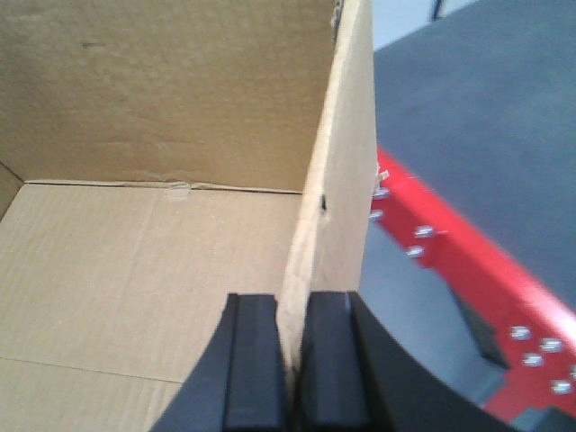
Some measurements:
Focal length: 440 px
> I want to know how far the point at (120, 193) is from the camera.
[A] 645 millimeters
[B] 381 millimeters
B
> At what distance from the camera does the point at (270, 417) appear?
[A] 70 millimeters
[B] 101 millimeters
A
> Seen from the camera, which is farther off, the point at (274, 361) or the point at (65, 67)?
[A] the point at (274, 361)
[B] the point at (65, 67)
B
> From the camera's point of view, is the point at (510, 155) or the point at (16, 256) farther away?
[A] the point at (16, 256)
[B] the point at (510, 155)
B
